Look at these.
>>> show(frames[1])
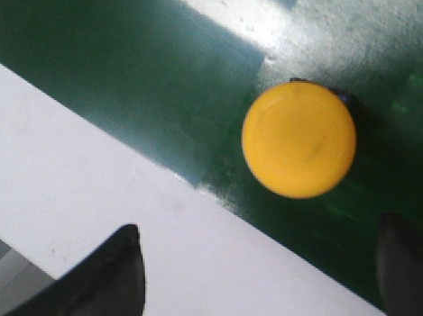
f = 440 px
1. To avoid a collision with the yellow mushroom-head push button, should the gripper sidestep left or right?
left
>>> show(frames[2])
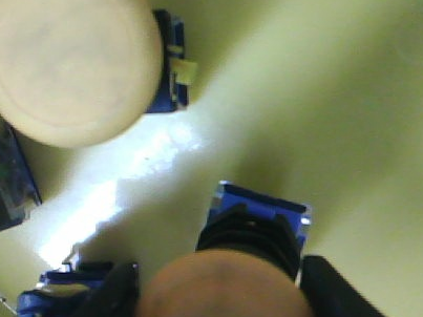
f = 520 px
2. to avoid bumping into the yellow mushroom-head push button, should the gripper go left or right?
right
